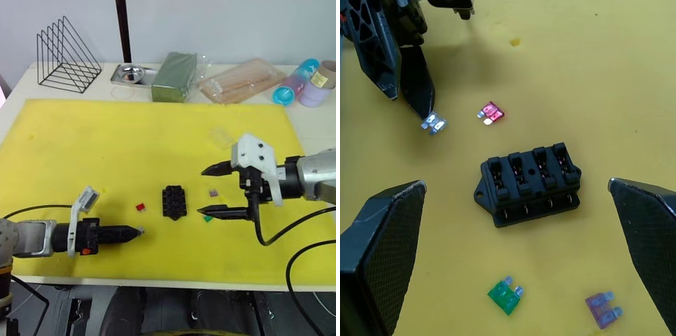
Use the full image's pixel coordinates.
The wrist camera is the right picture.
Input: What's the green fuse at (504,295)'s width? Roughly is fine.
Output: about 0.02 m
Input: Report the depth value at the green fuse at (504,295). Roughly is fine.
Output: about 0.17 m
